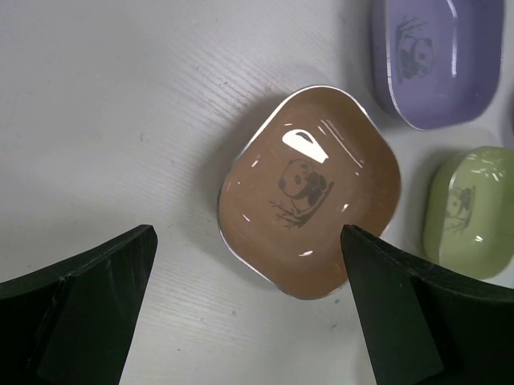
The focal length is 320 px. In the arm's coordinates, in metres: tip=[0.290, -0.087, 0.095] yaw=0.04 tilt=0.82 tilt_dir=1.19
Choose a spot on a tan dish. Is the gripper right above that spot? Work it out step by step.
Tan dish: at (316, 172)
Going straight down, the gripper lands at: (202, 201)
Error right in the picture ~ 0.099 m
Error up in the picture ~ 0.018 m
Picture right, in the arm's axes = (cos(yaw), sin(yaw)) = (cos(0.04), sin(0.04)) = (0.999, 0.040)
Picture up, in the arm's axes = (-sin(yaw), cos(yaw)) = (-0.040, 0.999)
Move = error right * picture right + error up * picture up = 0.099 * (0.999, 0.040) + 0.018 * (-0.040, 0.999) = (0.098, 0.022) m
Target = tip + move = (0.290, -0.087) + (0.098, 0.022) = (0.388, -0.065) m
Distance to move = sqrt(0.098**2 + 0.022**2) = 0.100 m
Lined up (within 0.02 m)? 0.100 >= 0.02, so no
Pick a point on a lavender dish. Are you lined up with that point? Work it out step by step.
Lavender dish: at (438, 47)
Going straight down, the gripper lands at: (202, 201)
Error right in the picture ~ 0.230 m
Error up in the picture ~ 0.132 m
Picture right, in the arm's axes = (cos(yaw), sin(yaw)) = (cos(0.04), sin(0.04)) = (0.999, 0.040)
Picture up, in the arm's axes = (-sin(yaw), cos(yaw)) = (-0.040, 0.999)
Move = error right * picture right + error up * picture up = 0.230 * (0.999, 0.040) + 0.132 * (-0.040, 0.999) = (0.224, 0.141) m
Target = tip + move = (0.290, -0.087) + (0.224, 0.141) = (0.514, 0.054) m
Distance to move = sqrt(0.224**2 + 0.141**2) = 0.265 m
Lined up (within 0.02 m)? 0.265 >= 0.02, so no
